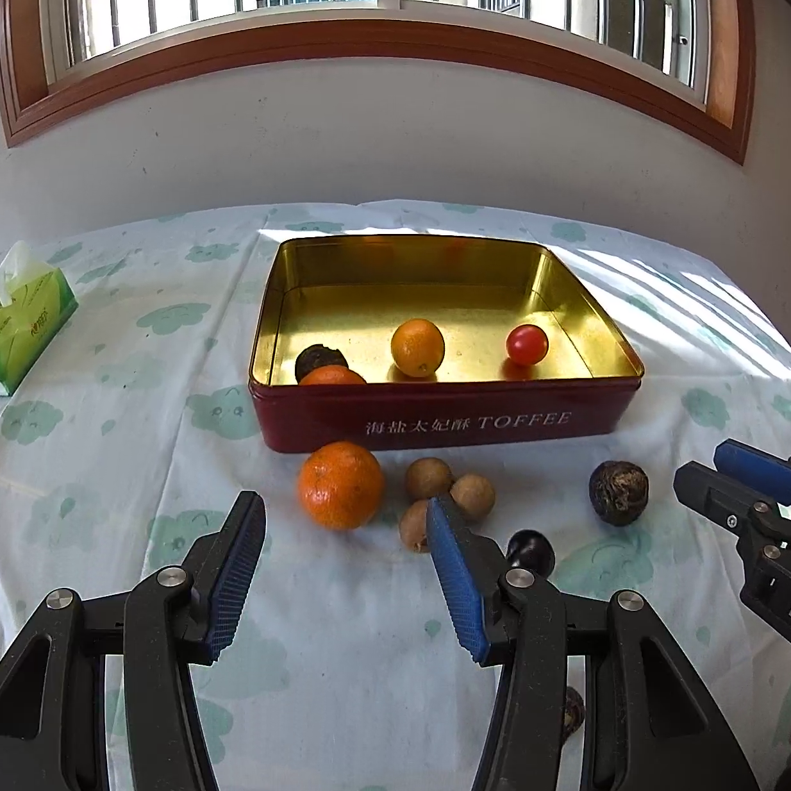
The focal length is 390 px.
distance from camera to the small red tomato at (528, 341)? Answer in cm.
It's roughly 25.1 cm from the lens.
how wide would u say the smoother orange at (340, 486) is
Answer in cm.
Around 4.0 cm, I'd say.
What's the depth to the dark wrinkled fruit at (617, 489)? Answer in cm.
Somewhere near 17.0 cm.
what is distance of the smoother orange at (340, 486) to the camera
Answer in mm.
It's 169 mm away.
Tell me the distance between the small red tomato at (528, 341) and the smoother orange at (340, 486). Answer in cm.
About 17.2 cm apart.
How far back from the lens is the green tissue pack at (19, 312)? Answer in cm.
26.7 cm.
